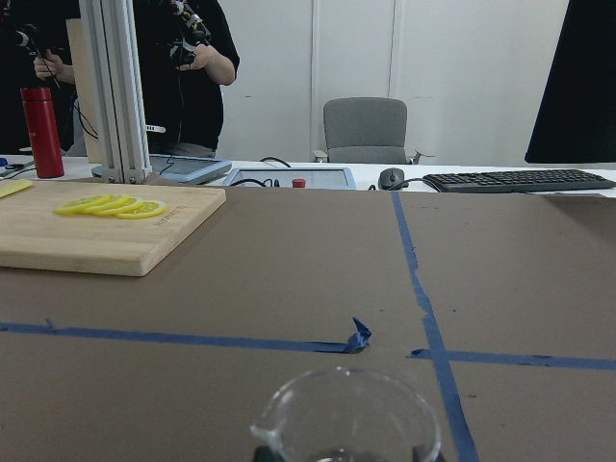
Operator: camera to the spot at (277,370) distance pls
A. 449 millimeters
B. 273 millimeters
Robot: B.
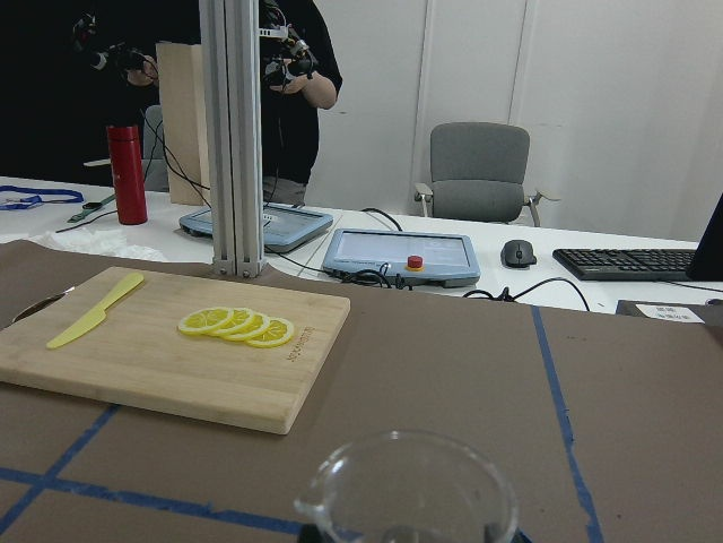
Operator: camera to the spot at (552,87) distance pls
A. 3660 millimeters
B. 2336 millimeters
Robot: B.
